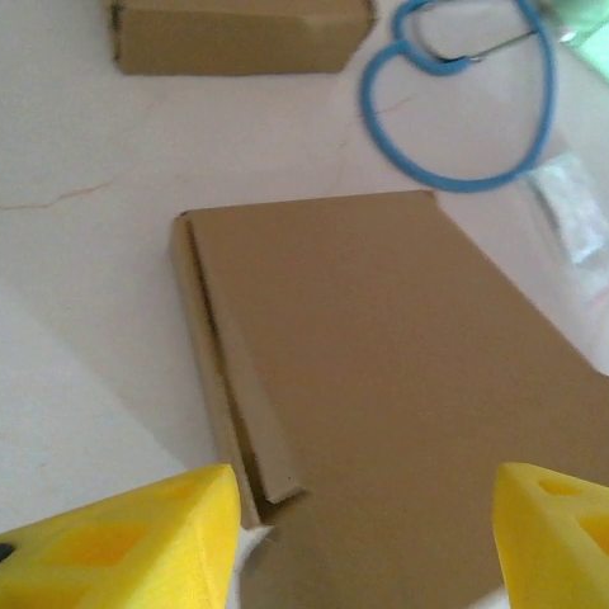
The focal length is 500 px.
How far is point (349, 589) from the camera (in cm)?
13.8
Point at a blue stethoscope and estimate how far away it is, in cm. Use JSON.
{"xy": [400, 47], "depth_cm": 38.1}
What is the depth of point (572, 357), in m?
0.225
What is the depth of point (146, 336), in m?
0.268
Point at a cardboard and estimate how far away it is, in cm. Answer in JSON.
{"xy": [160, 37], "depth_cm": 27.1}
